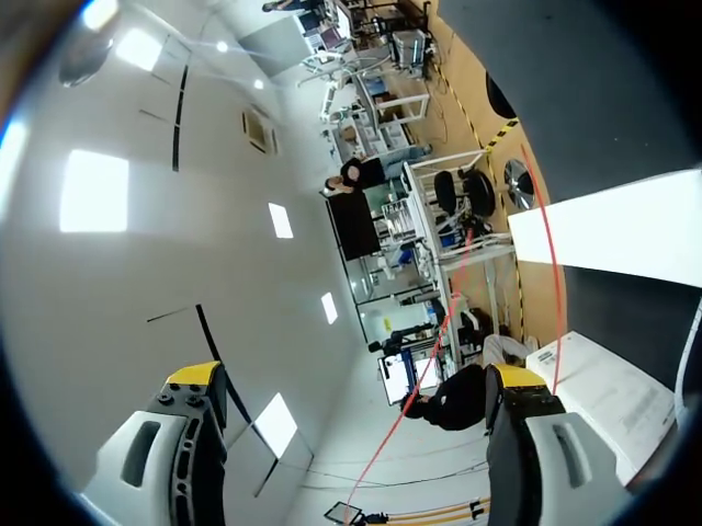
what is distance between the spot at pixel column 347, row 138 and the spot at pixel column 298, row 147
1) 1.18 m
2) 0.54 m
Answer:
1
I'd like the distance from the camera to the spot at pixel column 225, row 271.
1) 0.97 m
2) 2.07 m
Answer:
2
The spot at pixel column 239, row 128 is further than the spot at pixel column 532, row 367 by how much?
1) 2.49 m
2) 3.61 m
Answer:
1
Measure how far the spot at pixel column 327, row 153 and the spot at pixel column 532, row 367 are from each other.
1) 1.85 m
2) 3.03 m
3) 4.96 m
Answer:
3
